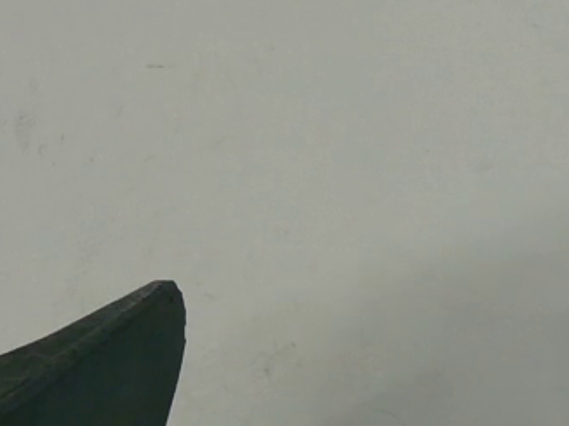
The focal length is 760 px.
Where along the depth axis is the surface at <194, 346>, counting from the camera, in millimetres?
250 mm
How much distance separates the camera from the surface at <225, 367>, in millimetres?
244 mm
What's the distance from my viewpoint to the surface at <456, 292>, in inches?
9.6 in
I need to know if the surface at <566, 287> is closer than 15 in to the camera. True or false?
true
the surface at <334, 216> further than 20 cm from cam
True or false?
true
